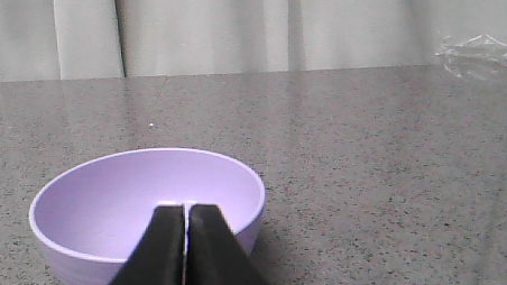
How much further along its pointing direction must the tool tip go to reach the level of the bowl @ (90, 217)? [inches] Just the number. 8.0
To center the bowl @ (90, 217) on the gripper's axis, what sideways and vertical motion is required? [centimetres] left by 5.8, down by 12.1
